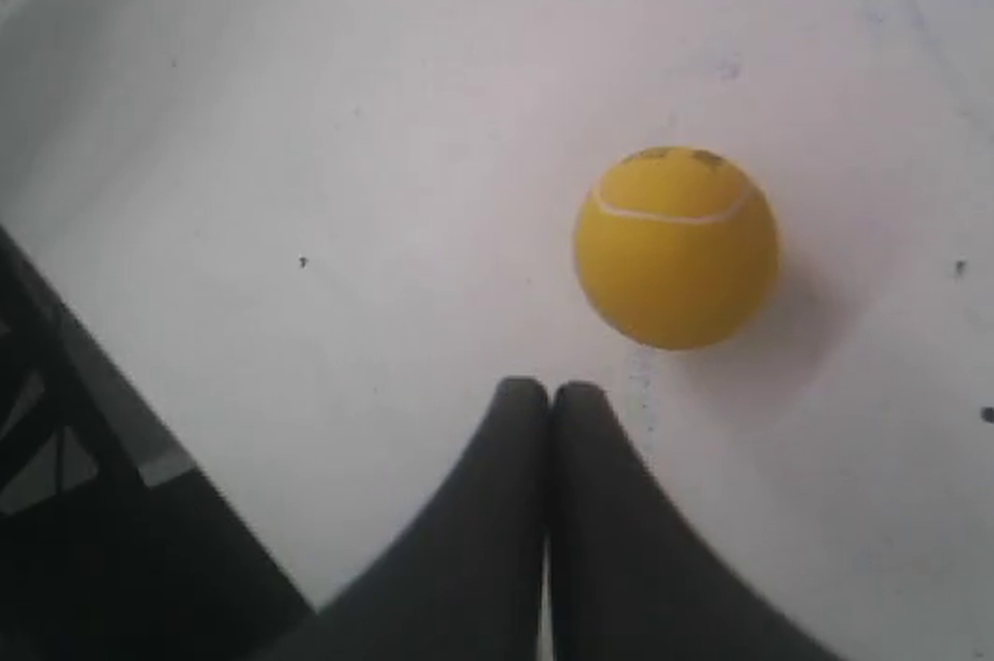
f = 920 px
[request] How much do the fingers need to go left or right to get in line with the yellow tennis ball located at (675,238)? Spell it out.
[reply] Right thirty-four millimetres.
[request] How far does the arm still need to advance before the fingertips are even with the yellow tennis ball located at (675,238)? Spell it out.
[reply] One hundred nineteen millimetres.
